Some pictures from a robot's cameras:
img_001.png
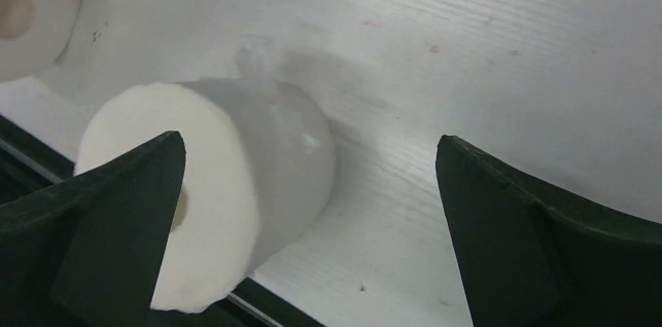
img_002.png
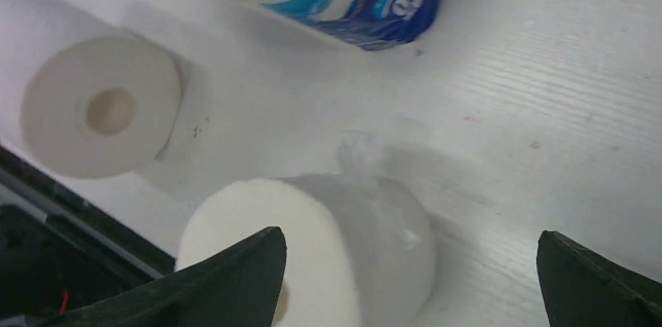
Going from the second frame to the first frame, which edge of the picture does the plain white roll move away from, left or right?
Right.
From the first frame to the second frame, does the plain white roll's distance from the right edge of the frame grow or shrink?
Shrink.
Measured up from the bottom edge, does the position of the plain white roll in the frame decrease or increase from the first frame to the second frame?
Decrease.
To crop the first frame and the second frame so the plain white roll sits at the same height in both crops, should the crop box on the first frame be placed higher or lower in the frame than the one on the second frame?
Higher.
